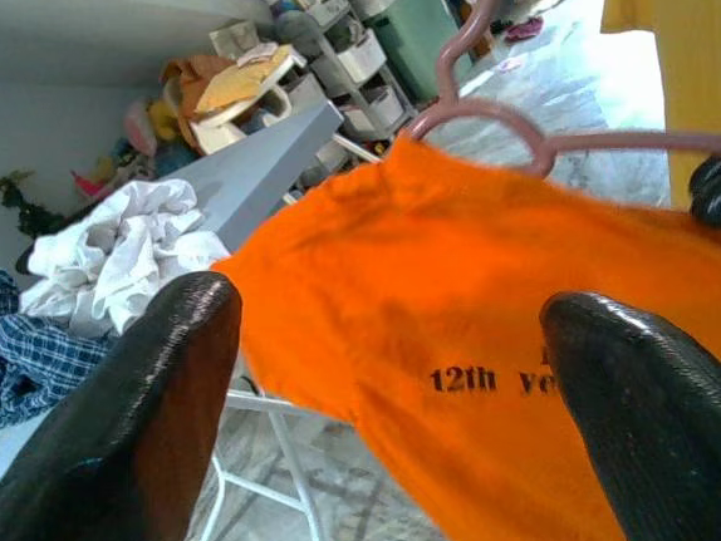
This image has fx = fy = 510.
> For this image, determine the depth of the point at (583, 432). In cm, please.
Around 8.4 centimeters.
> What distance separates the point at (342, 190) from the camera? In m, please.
I'd say 0.262 meters.
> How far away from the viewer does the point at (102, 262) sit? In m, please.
About 0.659 meters.
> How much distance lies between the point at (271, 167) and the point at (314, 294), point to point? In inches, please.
They're about 19.7 inches apart.
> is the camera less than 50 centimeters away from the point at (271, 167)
No
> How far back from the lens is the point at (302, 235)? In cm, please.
Its depth is about 27.2 centimeters.
